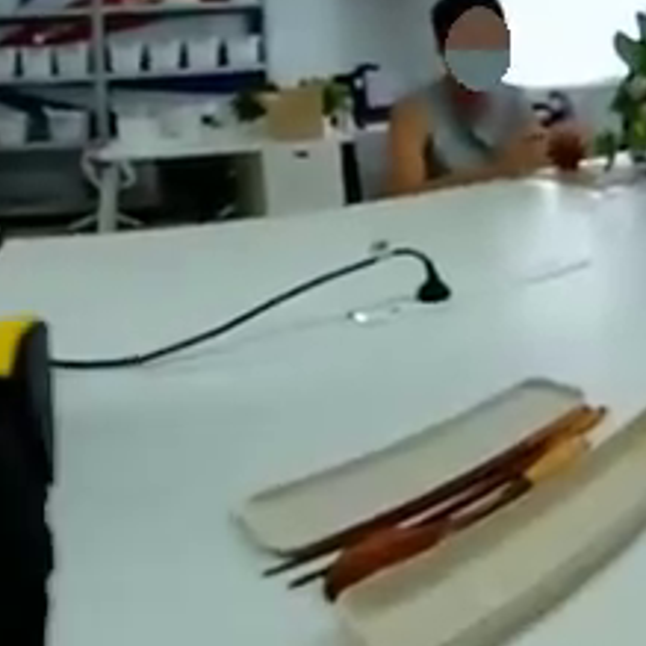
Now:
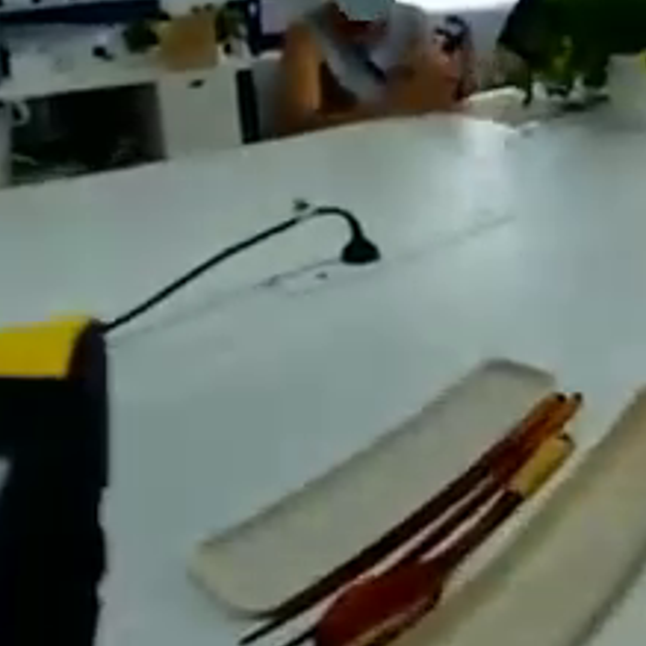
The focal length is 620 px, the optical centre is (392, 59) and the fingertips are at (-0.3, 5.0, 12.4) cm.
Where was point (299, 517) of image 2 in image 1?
[339, 483]
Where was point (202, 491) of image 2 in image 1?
[255, 460]
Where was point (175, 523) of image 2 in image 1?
[228, 482]
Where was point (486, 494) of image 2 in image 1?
[506, 477]
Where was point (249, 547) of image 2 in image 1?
[294, 500]
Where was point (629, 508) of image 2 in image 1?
[627, 495]
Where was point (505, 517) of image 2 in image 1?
[518, 495]
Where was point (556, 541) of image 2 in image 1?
[551, 515]
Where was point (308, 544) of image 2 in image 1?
[342, 503]
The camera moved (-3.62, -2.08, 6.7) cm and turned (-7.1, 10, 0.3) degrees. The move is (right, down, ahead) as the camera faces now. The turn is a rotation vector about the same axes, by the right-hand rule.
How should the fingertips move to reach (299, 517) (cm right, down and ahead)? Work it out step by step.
Same point in image 1: (339, 483)
Lens distortion: too large to triangulate
Estimated depth ≈ 24.2 cm
Right of the camera ≈ -4.6 cm
Down from the camera ≈ 22.7 cm
Offset = (right, down, depth) − fingertips = (-4.6, 22.7, 24.2) − (-0.3, 5.0, 12.4) = (-4.3, 17.7, 11.8) cm
Would closing now pinch that exact spot? no
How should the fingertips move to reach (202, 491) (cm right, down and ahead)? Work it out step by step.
Same point in image 1: (255, 460)
Lens distortion: too large to triangulate
Estimated depth ≈ 26.0 cm
Right of the camera ≈ -10.2 cm
Down from the camera ≈ 23.1 cm
Offset = (right, down, depth) − fingertips = (-10.2, 23.1, 26.0) − (-0.3, 5.0, 12.4) = (-9.9, 18.1, 13.6) cm
Would closing now pinch that exact spot? no
